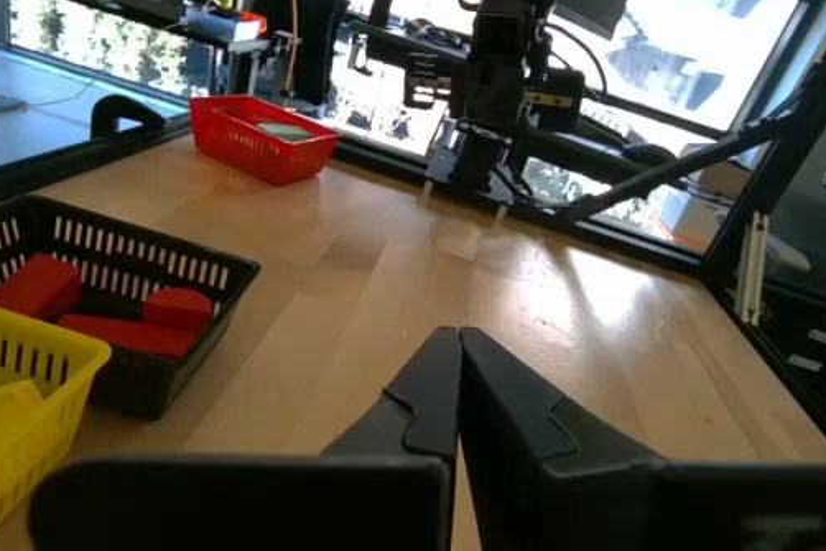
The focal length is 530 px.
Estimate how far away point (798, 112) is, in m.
0.648
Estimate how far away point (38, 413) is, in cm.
19.7
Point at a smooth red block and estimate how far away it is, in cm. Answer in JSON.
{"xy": [38, 293], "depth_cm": 29.9}
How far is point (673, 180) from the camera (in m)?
0.720
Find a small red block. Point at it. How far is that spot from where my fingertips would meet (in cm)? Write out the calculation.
Where the fingertips would meet: at (452, 353), depth: about 11.0 cm
Small red block: at (176, 306), depth: about 31.9 cm
Forward = object depth - fingertip depth = 31.9 - 11.0 = 20.9 cm
Right of the fingertips: about -14.6 cm
Down from the fingertips: about 0.9 cm
Total distance = sqrt(forward^2 + right^2 + down^2) = sqrt(20.9^2 + (-14.6)^2 + 0.9^2) = 25.5 cm
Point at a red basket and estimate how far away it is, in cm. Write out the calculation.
Pixel: (283, 162)
Edges: (191, 110), (323, 165)
Span in the image = sqrt((323 - 191)^2 + (165 - 110)^2) = 143 px
True span: about 16.5 cm
Depth = focal length * true span / span in the image = 530 * 16.5 / 143 = 61.2 cm
